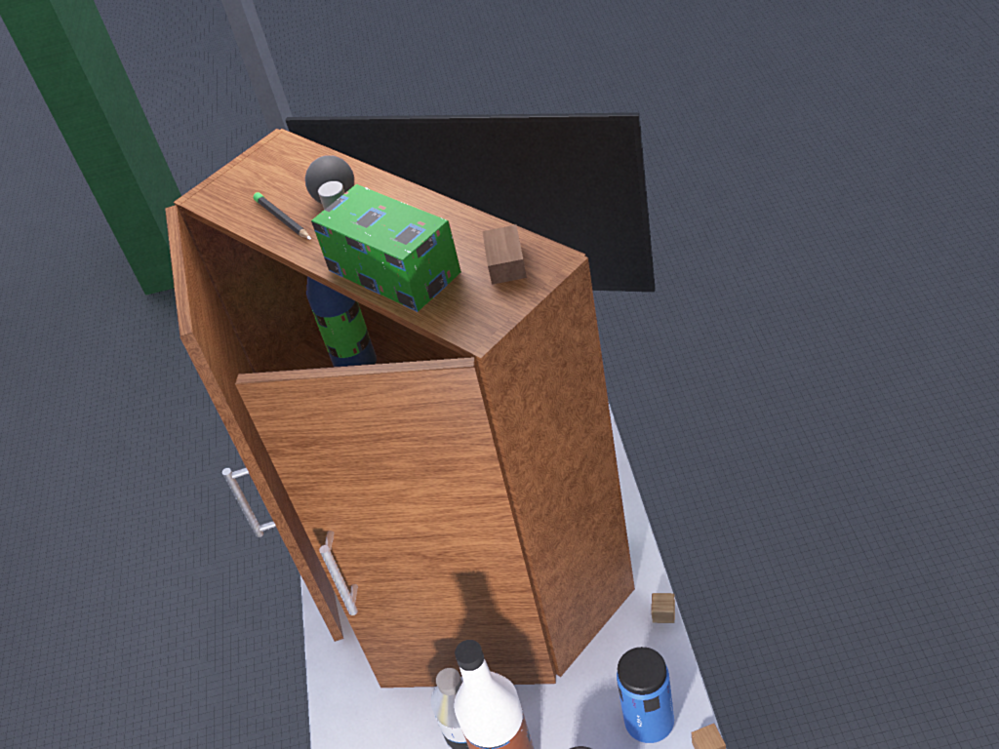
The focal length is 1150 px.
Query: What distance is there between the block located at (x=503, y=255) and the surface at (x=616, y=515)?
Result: ~0.46 m
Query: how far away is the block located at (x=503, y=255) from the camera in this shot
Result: ~1.18 m
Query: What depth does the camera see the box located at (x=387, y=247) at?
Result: ~1.14 m
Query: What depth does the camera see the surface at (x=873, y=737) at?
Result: ~2.23 m
